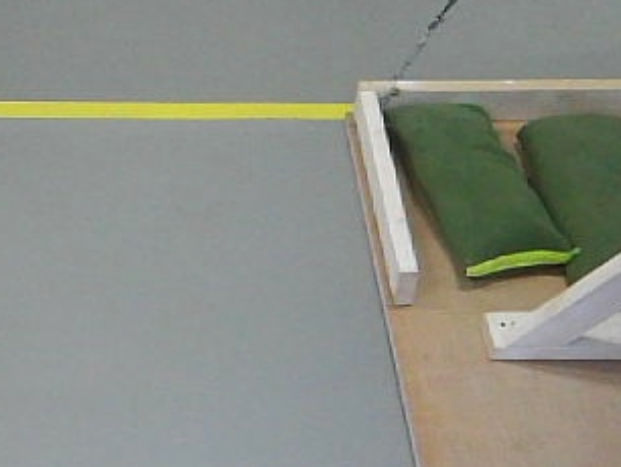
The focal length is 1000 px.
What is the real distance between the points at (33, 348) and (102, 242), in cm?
27.8
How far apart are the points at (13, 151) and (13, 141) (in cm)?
2.8
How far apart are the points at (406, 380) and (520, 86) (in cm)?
80.1
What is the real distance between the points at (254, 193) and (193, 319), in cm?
34.7
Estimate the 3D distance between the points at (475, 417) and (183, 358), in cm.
47.9
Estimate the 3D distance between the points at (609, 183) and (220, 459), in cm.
91.5
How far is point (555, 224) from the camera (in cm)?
180.5
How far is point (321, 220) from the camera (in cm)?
188.4
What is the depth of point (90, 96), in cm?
214.6
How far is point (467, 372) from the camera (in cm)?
162.7
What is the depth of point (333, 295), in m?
1.75
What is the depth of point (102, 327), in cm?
173.2
